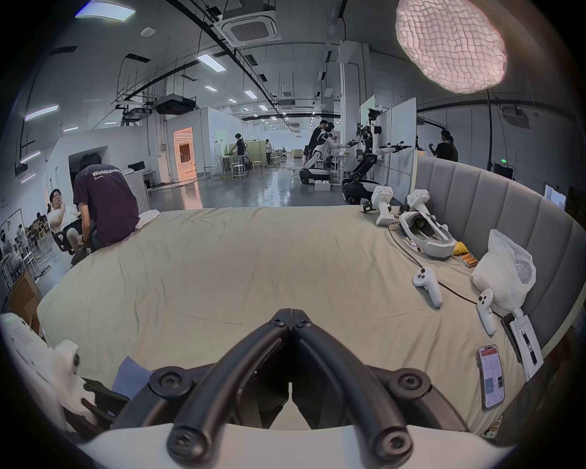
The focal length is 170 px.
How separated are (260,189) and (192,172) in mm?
4569

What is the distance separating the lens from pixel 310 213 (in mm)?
899

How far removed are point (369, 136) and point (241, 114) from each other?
252.86 inches

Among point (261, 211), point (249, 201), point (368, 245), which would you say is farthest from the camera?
point (249, 201)

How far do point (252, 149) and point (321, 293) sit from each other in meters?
6.96

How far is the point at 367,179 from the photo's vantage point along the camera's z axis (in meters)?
2.60

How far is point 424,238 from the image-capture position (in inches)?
23.72

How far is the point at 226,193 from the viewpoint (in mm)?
3719

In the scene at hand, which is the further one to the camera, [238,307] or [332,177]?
[332,177]

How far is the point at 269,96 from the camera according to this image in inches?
229.06

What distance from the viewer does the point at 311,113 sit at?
19.592 ft

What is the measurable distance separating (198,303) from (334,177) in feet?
13.36

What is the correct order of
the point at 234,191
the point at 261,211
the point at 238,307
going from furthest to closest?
1. the point at 234,191
2. the point at 261,211
3. the point at 238,307

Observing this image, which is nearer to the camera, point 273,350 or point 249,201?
point 273,350

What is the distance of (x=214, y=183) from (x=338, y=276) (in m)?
5.44

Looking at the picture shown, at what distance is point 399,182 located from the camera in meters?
2.56

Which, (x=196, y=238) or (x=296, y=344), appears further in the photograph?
(x=196, y=238)

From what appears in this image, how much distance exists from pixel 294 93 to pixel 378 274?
26.475 feet

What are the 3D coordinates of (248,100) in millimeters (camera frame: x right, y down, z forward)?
(-1899, -5667, 5768)

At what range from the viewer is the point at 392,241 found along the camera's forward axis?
61.6cm

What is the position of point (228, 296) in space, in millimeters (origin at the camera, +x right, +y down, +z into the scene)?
(-160, 154, 394)

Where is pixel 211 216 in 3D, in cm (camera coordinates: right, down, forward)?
(-46.5, -10.6, 90.6)

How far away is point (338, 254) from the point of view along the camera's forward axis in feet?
1.82
